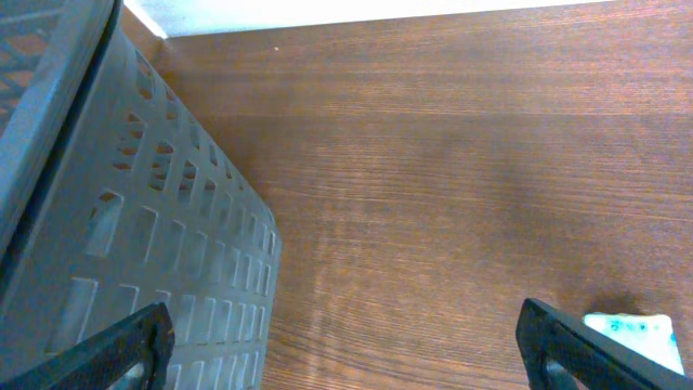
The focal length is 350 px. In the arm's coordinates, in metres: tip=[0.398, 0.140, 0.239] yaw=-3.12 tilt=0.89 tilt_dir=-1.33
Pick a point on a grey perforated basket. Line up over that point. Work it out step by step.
Grey perforated basket: pixel (147, 231)
Spot straight below the gripper: (417, 338)
Offset right in the picture ≈ -0.105 m
Offset up in the picture ≈ 0.042 m
Picture right, in the arm's axes = (cos(yaw), sin(yaw)) = (cos(-3.12), sin(-3.12)) = (-1.000, -0.022)
Picture up, in the arm's axes = (-sin(yaw), cos(yaw)) = (0.022, -1.000)
Move = offset right · picture right + offset up · picture up = -0.105 · (-1.000, -0.022) + 0.042 · (0.022, -1.000) = (0.106, -0.040) m
New position = tip + move = (0.398, 0.140) + (0.106, -0.040) = (0.504, 0.100) m
Distance to move = √(0.106² + (-0.040)²) = 0.113 m
Lined up already (within 0.02 m)? 0.113 ≥ 0.02, so no
